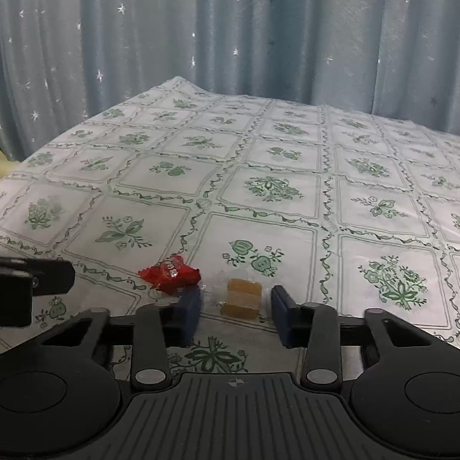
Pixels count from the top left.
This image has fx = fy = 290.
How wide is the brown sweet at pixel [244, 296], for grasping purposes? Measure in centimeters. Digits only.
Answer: 2.0
